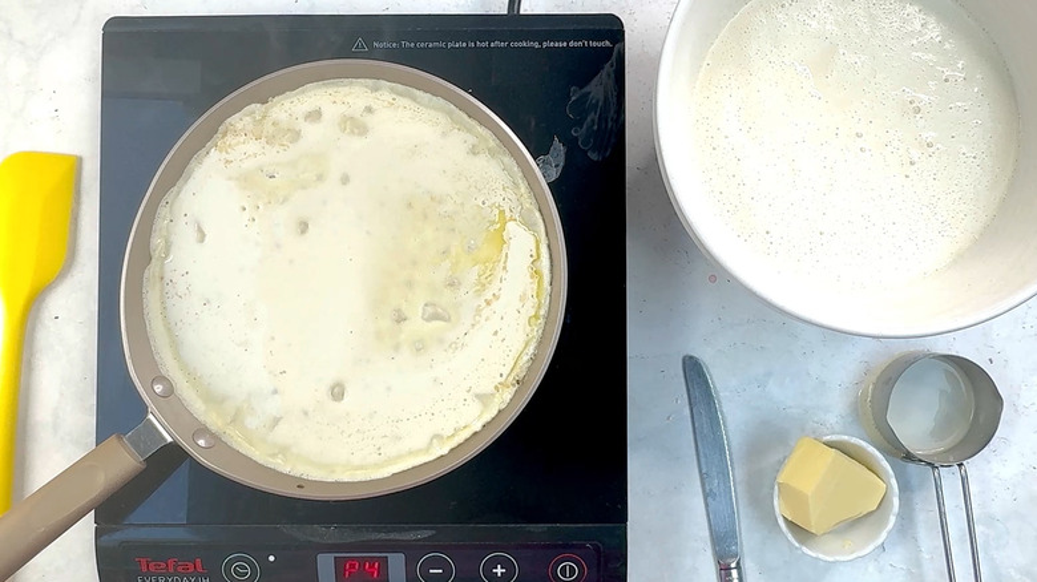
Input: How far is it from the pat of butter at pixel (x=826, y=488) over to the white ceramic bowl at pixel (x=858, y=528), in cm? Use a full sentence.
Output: Between the pat of butter at pixel (x=826, y=488) and the white ceramic bowl at pixel (x=858, y=528), the distance is 4.2cm.
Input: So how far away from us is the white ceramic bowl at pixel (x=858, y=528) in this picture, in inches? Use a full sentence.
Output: Measured from the camera, the white ceramic bowl at pixel (x=858, y=528) is 28.0in away.
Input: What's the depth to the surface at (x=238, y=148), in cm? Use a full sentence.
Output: Seen from the camera, the surface at (x=238, y=148) lies at a depth of 67.3cm.
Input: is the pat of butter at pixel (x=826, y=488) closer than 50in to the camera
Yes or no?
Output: Yes
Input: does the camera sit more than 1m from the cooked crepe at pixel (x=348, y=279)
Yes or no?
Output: No
